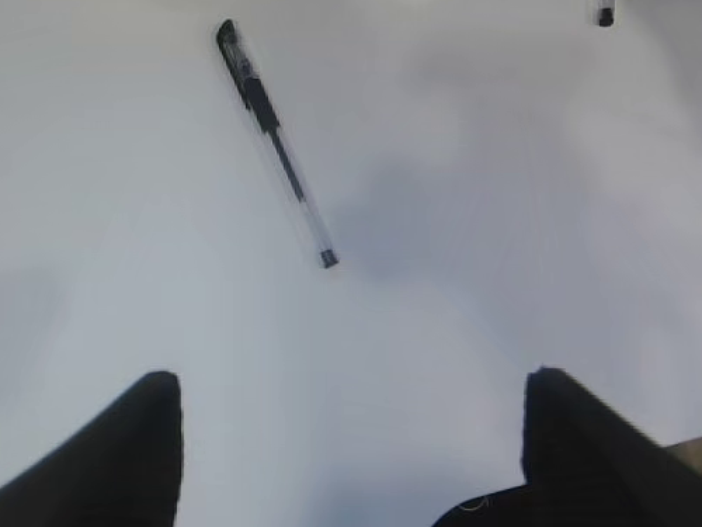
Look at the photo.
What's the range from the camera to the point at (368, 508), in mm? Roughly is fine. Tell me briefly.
354 millimeters.
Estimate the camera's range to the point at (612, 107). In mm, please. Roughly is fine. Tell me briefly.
I'd say 419 millimeters.
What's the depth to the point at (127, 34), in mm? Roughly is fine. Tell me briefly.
379 millimeters from the camera.
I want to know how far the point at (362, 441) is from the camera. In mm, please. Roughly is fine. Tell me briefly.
Looks like 359 millimeters.
